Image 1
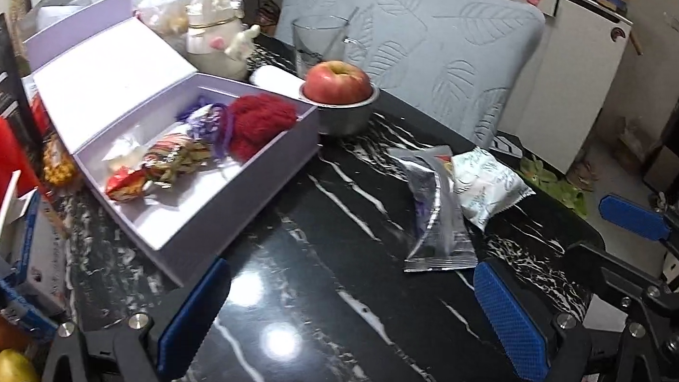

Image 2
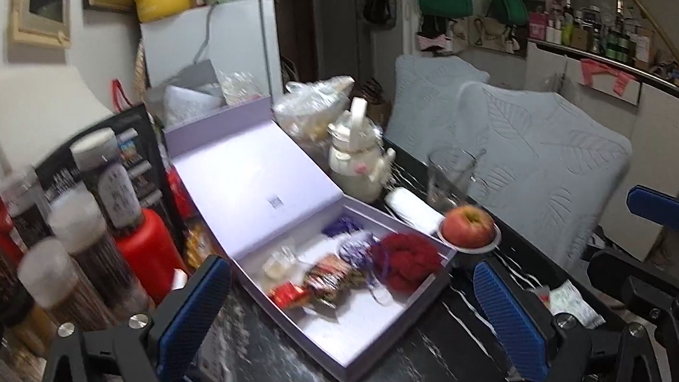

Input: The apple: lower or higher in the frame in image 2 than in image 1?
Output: lower
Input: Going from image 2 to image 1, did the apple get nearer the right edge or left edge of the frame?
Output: left edge
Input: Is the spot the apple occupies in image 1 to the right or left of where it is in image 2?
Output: left
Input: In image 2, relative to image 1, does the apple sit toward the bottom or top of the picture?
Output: bottom
